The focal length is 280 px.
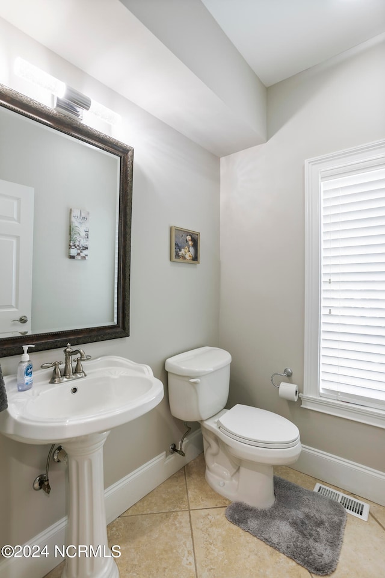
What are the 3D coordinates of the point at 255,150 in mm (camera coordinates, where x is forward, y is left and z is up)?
(2201, -489, 1078)

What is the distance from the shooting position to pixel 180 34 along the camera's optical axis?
1.38m

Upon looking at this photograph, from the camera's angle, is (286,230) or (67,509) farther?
(286,230)

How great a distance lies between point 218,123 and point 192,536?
2.42 metres

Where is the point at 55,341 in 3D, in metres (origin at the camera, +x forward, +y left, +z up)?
(1.31, 0.63, -0.24)

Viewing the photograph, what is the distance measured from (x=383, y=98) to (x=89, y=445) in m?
2.37

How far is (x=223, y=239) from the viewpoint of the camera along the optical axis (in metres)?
2.38

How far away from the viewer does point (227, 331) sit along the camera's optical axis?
2.34m

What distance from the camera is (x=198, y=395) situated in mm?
1727

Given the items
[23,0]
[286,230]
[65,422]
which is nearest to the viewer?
[65,422]

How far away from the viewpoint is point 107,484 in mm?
1522

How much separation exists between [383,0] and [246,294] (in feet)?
5.96

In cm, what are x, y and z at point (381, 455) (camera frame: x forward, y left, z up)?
(168, -112, -98)

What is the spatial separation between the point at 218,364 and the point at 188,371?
0.75 feet

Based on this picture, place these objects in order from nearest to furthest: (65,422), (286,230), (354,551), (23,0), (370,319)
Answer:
(65,422) < (23,0) < (354,551) < (370,319) < (286,230)

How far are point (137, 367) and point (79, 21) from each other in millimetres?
1563

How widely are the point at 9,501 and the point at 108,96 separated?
1.99 m

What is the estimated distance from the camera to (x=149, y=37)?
125cm

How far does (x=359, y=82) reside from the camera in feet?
5.70

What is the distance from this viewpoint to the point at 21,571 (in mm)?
1163

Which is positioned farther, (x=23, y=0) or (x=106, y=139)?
(x=106, y=139)

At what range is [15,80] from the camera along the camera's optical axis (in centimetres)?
120

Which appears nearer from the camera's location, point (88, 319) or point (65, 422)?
point (65, 422)
